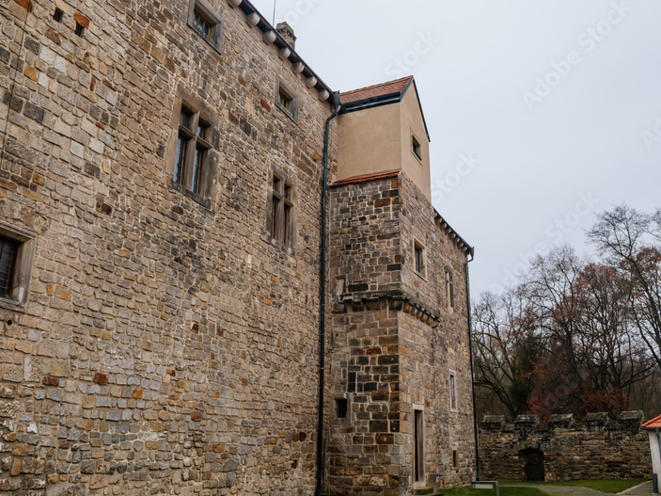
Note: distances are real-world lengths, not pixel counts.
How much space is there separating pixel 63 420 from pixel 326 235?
8336 millimetres

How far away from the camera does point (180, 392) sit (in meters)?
8.76

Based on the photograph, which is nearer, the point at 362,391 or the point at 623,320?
the point at 362,391

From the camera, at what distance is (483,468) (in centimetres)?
2408

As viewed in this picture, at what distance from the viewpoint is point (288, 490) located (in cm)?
1130

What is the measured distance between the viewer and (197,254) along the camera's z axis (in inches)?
373

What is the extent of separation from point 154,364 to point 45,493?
2.23 m

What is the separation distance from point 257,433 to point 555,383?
2342cm

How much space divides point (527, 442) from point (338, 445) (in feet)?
43.3

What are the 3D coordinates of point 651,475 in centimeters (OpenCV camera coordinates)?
(1132, 803, 2101)

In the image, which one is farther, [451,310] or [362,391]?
[451,310]

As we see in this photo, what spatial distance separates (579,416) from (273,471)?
73.7 feet

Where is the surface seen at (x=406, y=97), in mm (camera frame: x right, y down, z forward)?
(2027, -4019, 15488)

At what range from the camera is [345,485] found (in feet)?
40.6

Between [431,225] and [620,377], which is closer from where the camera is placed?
[431,225]

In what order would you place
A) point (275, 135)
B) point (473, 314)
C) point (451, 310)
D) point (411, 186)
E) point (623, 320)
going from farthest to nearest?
point (473, 314)
point (623, 320)
point (451, 310)
point (411, 186)
point (275, 135)

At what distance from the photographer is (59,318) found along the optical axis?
696 cm

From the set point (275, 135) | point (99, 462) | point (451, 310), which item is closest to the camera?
point (99, 462)

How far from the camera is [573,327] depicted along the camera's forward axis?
30.1 metres

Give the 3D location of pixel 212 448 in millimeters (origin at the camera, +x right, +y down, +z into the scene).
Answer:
(-1888, 3181, 9297)

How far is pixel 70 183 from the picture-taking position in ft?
24.0

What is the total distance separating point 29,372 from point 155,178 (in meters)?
3.39

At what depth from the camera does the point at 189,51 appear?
985 centimetres
